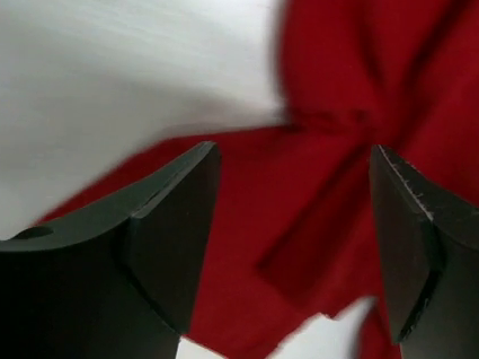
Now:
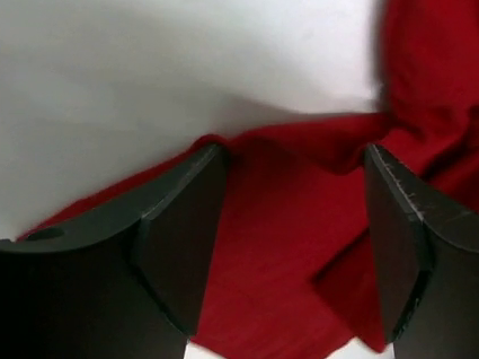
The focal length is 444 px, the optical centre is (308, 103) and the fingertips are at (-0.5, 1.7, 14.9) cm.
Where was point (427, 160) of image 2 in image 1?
[337, 158]
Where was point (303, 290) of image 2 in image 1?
[253, 275]
